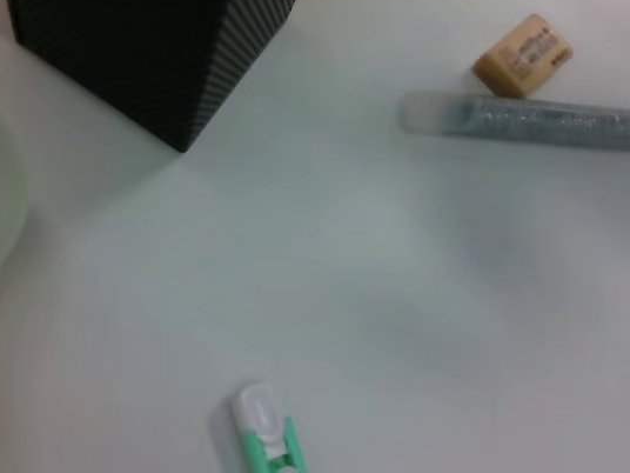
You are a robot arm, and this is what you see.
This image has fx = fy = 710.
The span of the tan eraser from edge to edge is 2 cm.
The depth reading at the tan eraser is 28 cm.
